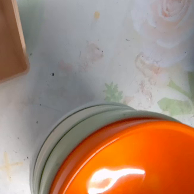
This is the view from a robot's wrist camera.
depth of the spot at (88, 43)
8.8 in
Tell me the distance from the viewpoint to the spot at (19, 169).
7.9 in
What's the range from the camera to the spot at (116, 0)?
9.1 in
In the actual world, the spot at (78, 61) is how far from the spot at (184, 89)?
5.3 in
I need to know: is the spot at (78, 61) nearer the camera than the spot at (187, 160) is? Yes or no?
no
